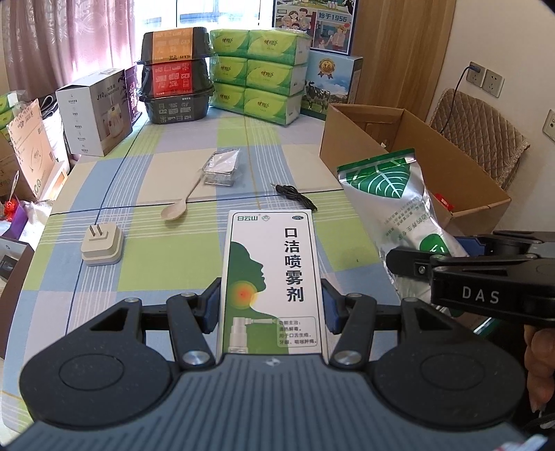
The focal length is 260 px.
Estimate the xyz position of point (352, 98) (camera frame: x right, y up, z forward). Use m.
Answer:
(0.236, 0.361, 0.680)

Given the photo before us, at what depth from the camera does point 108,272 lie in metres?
0.304

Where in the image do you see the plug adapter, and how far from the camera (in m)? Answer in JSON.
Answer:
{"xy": [102, 247], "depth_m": 0.301}

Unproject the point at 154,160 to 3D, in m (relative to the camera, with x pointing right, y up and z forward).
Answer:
(-0.250, 0.128, 0.500)

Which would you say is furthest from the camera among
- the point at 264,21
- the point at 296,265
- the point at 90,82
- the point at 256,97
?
the point at 264,21

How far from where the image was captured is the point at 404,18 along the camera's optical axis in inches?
23.85

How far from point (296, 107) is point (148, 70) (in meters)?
0.402

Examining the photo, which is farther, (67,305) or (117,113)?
(117,113)

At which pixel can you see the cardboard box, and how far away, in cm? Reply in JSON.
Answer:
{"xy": [457, 168], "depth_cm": 40.8}

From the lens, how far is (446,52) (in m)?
0.715

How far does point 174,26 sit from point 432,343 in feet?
5.999

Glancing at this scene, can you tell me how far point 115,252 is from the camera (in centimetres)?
31.2

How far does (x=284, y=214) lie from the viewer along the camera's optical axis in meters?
0.163

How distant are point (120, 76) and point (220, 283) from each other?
23.54 inches

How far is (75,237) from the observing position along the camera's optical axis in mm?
338

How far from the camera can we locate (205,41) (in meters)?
0.516

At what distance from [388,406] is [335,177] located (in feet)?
1.605

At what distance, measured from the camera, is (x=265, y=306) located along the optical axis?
4.91 inches

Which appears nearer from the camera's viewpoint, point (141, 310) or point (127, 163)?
point (141, 310)
